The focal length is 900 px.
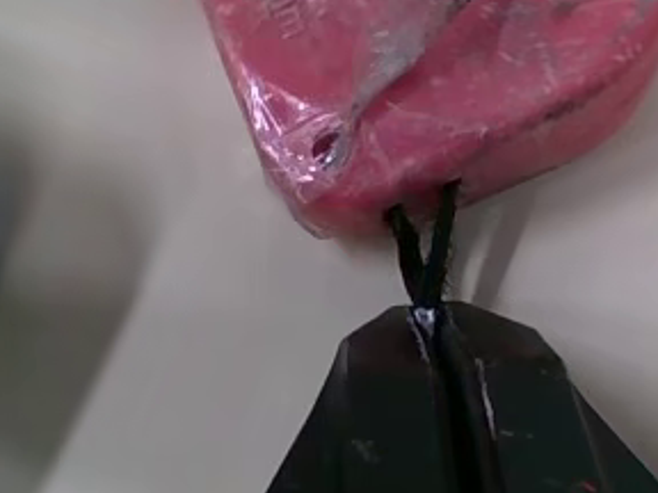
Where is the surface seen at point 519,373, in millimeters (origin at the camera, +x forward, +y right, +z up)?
(79, 17, -11)

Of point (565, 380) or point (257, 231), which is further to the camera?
point (257, 231)

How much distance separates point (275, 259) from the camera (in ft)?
0.36

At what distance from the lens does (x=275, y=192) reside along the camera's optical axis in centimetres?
11.3

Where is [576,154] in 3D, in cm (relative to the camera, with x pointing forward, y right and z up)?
(10.7, 3.0, 1.1)

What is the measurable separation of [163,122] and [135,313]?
0.087 feet

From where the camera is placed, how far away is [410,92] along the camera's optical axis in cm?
9.6

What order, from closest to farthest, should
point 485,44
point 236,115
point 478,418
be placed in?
point 478,418
point 485,44
point 236,115

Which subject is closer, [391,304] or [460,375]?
[460,375]

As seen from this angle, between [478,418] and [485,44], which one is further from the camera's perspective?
[485,44]

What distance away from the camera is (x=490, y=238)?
0.11m

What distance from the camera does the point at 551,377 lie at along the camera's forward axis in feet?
0.26

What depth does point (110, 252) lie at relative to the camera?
0.11 m

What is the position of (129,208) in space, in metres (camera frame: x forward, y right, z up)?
(0.113, -0.025, 0.005)

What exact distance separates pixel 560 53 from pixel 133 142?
5.5 centimetres

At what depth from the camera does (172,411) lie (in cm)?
10.3

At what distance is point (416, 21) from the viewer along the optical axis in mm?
97

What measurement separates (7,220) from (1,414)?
25mm

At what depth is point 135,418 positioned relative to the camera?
0.338 ft

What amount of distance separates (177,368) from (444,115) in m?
0.04

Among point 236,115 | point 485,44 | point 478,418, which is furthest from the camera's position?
point 236,115

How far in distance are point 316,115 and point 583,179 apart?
0.04m

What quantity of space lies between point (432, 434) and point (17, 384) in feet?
0.19
